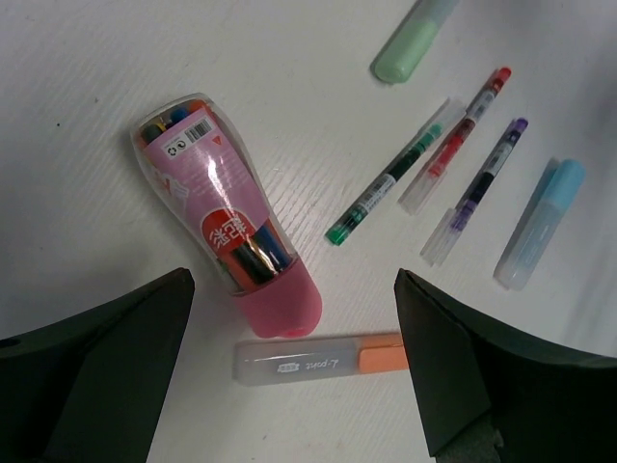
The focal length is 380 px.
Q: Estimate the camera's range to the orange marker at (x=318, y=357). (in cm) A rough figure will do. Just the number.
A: 23
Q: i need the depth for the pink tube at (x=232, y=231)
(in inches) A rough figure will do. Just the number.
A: 7
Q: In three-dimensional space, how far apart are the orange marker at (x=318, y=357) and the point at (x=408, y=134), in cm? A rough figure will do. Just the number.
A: 16
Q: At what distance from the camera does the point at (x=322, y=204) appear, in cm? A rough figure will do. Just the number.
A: 24
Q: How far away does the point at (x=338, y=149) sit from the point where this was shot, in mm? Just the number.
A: 242
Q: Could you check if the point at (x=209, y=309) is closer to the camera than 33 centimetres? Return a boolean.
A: True
